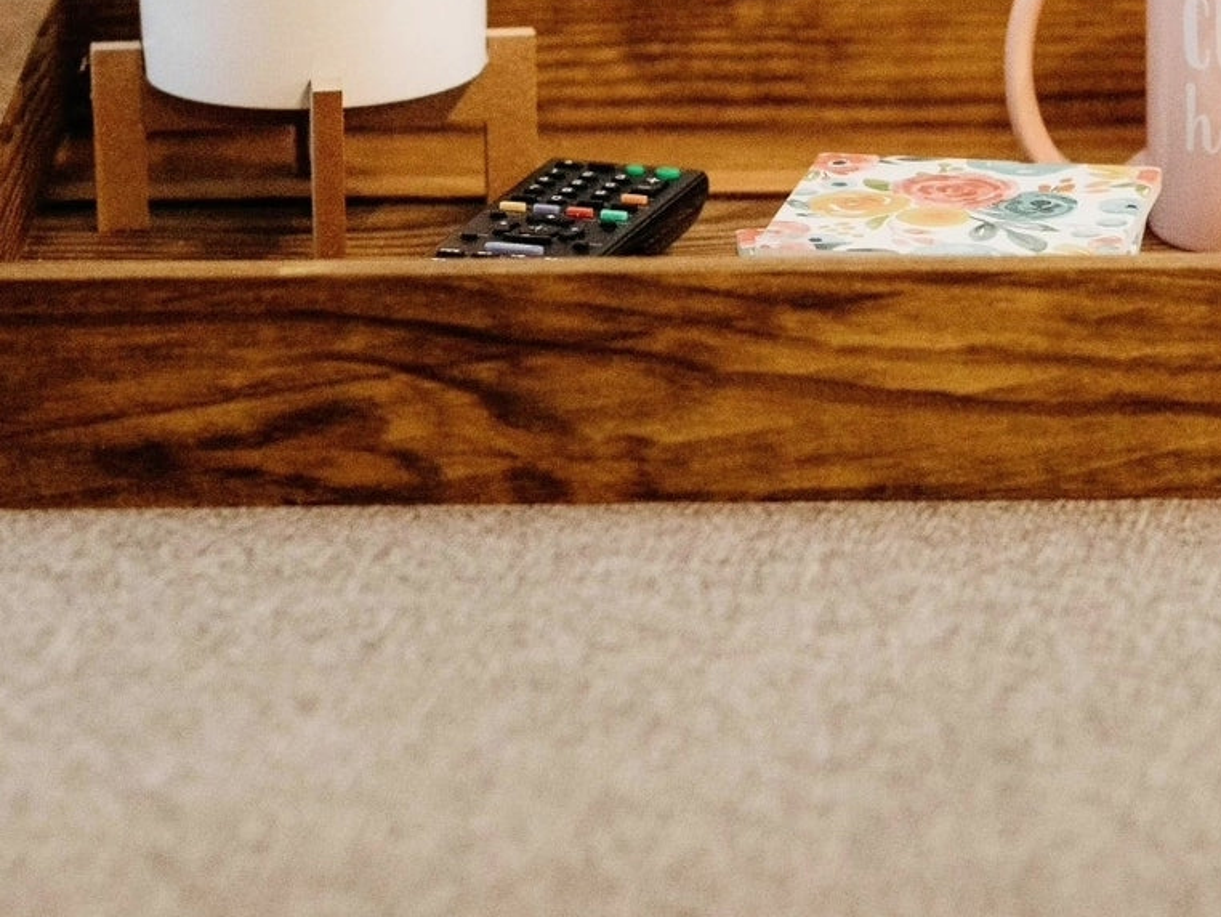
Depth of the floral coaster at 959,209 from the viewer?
Roughly 93.8 centimeters.
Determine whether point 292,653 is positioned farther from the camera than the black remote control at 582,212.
no
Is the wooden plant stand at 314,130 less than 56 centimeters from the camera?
no
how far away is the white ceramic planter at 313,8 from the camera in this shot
It's about 95.6 centimeters away.
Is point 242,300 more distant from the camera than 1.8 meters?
no
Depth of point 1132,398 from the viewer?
Point 1132,398 sits about 86.0 centimeters away.
